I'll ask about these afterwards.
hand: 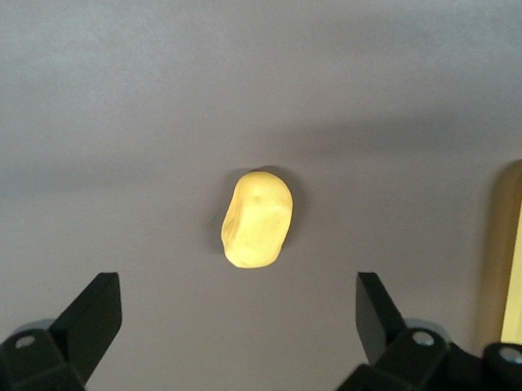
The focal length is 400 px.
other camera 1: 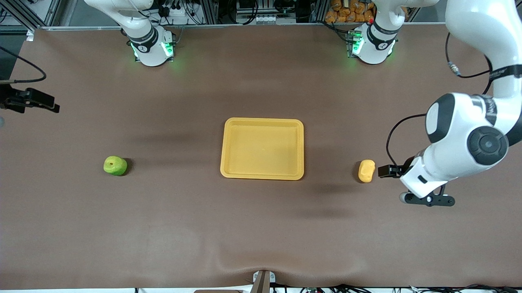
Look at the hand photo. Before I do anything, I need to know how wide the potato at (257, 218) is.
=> 5.8 cm
